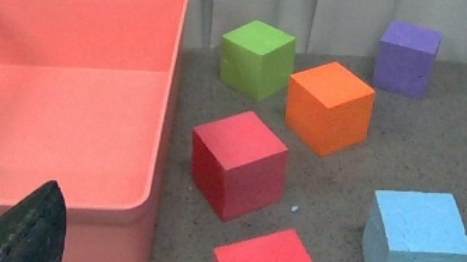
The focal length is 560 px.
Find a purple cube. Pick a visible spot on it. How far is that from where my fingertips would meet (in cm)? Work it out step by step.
Where the fingertips would meet: pixel (300, 203), depth ≈ 10.2 cm
Purple cube: pixel (408, 47), depth ≈ 63.6 cm
Ahead = object depth − fingertip depth = 63.6 − 10.2 = 53.4 cm
Right of the fingertips ≈ 17.6 cm
Down from the fingertips ≈ -8.0 cm
Straight-line distance = √(ahead² + right² + down²) = √(53.4² + 17.6² + (-8.0)²) = 56.8 cm
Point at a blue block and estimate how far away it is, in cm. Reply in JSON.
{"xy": [418, 254], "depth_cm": 38.5}
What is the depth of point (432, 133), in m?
0.607
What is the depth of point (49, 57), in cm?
66.4
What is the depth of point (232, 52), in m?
0.643
